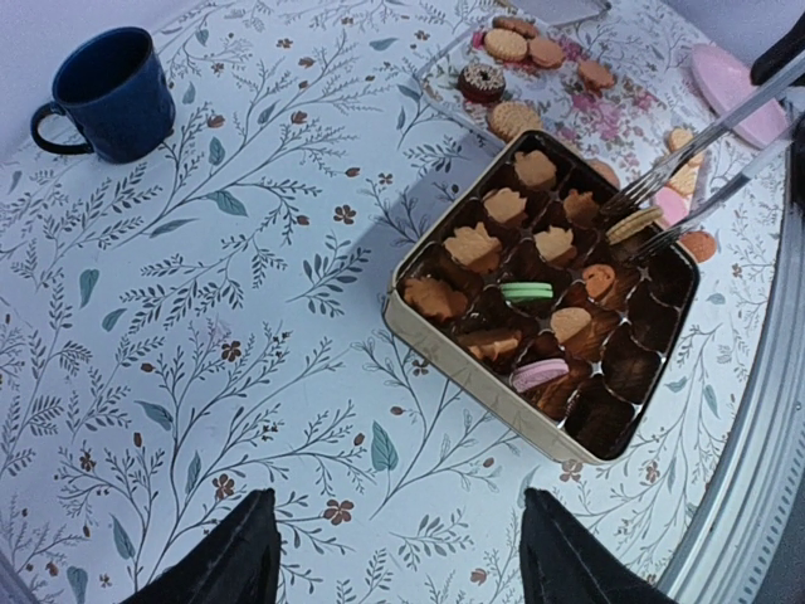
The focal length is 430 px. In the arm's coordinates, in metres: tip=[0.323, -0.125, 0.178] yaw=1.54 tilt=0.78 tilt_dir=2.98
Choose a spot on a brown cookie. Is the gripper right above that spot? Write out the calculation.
Brown cookie: pixel (476, 251)
Going straight down, the gripper lands at: (365, 465)
Gap right in the picture ~ 0.068 m
Gap up in the picture ~ 0.135 m
Picture right, in the arm's axes = (cos(yaw), sin(yaw)) = (cos(1.54), sin(1.54)) = (0.031, 1.000)
Picture up, in the arm's axes = (-sin(yaw), cos(yaw)) = (-1.000, 0.031)
Move = gap right * picture right + gap up * picture up = 0.068 * (0.031, 1.000) + 0.135 * (-1.000, 0.031) = (-0.133, 0.072) m
Target = tip + move = (0.323, -0.125) + (-0.133, 0.072) = (0.190, -0.053) m
Distance to move = sqrt((-0.133)**2 + 0.072**2) = 0.151 m
Lined up (within 0.02 m)? 0.151 >= 0.02, so no
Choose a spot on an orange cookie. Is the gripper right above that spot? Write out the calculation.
Orange cookie: pixel (512, 118)
Going straight down, the gripper lands at: (365, 465)
Gap right in the picture ~ 0.121 m
Gap up in the picture ~ 0.279 m
Picture right, in the arm's axes = (cos(yaw), sin(yaw)) = (cos(1.54), sin(1.54)) = (0.031, 1.000)
Picture up, in the arm's axes = (-sin(yaw), cos(yaw)) = (-1.000, 0.031)
Move = gap right * picture right + gap up * picture up = 0.121 * (0.031, 1.000) + 0.279 * (-1.000, 0.031) = (-0.275, 0.130) m
Target = tip + move = (0.323, -0.125) + (-0.275, 0.130) = (0.048, 0.005) m
Distance to move = sqrt((-0.275)**2 + 0.130**2) = 0.304 m
Lined up (within 0.02 m)? 0.304 >= 0.02, so no
